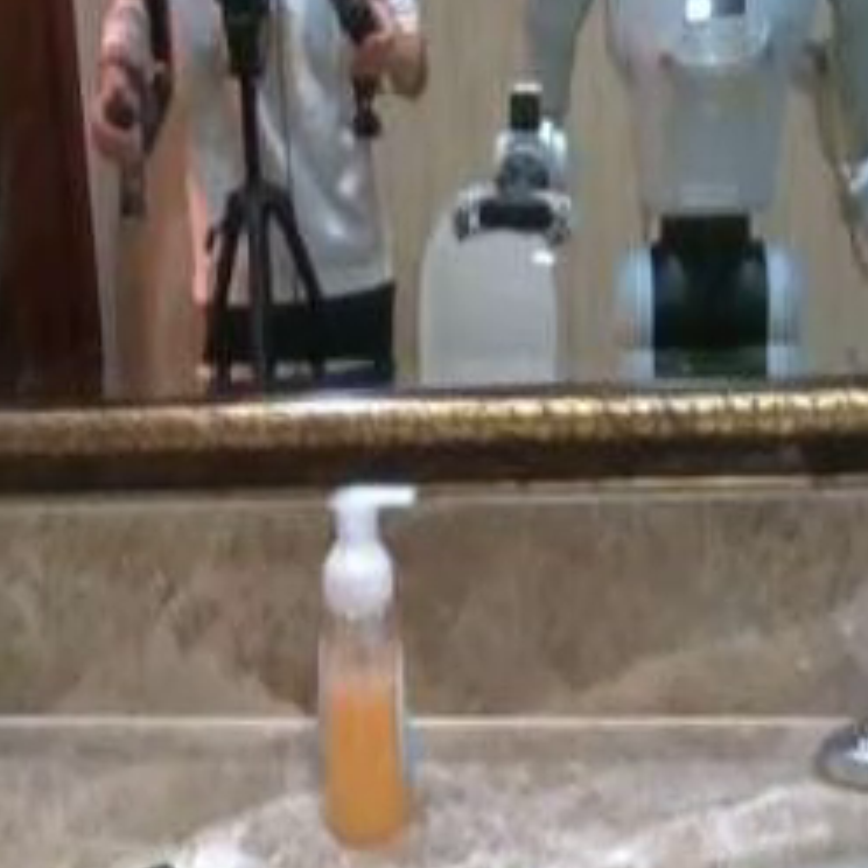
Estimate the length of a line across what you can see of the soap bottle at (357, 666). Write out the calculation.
True size: about 4.9 cm
Opposite edges: (319, 666), (403, 667)
Apparent size = sqrt((403 - 319)^2 + (667 - 666)^2) = 84 px
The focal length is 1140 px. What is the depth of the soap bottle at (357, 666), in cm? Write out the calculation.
Distance = focal length * true size / apparent size = 1140 * 4.9 / 84 = 66.5 cm
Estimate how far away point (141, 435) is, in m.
0.760
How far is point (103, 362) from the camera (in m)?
1.875
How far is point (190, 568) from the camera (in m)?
0.778
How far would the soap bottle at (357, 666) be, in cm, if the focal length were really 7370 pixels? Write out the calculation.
Distance = focal length * true size / apparent size = 7370 * 4.9 / 84 = 429.9 cm
